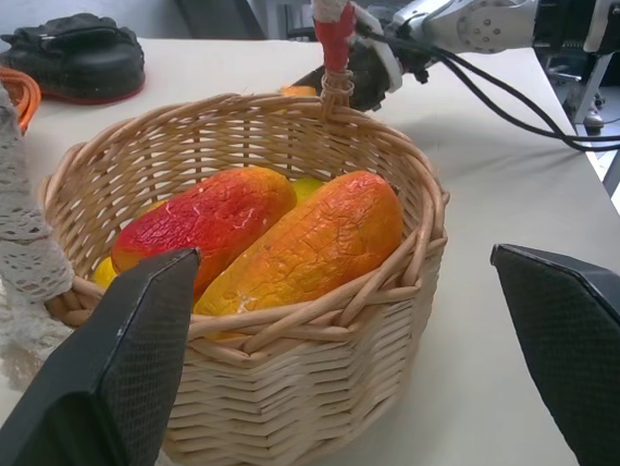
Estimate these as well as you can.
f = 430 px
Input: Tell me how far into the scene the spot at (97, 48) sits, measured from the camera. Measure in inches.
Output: 21.1 inches
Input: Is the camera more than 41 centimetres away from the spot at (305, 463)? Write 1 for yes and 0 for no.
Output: 0
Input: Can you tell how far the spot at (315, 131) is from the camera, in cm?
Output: 28.0 centimetres
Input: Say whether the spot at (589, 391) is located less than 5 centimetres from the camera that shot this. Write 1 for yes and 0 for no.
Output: 0
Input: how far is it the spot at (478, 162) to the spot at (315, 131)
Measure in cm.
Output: 19.5 centimetres
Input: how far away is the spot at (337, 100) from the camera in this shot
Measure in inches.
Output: 10.2 inches
